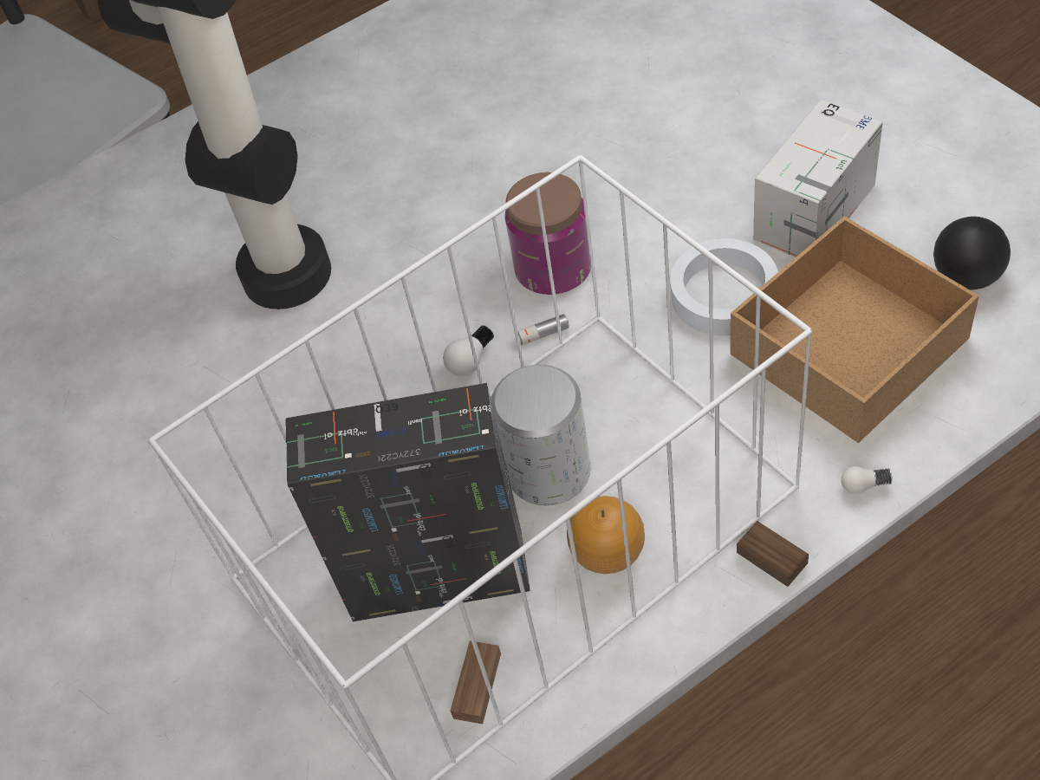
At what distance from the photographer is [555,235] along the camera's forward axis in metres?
1.228

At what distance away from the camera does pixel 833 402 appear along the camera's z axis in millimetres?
1141

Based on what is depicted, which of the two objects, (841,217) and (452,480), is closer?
(452,480)

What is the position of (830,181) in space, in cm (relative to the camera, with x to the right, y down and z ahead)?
(28.4, -19.1, 122.4)

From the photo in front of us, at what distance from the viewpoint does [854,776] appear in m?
1.812

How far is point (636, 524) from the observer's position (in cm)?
107.4

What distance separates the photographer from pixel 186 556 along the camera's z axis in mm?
1165

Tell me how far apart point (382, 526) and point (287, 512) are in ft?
0.687

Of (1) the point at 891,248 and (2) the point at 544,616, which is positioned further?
(1) the point at 891,248

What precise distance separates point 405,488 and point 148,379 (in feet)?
1.440

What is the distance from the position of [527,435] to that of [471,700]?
8.32 inches

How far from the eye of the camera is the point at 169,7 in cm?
106.4

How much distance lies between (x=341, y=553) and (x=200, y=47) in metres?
0.432

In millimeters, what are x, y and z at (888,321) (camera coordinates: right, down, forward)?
(337, -62, 1222)

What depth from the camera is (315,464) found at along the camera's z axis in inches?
37.24

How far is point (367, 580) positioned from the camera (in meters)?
1.056

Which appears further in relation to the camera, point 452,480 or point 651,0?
point 651,0
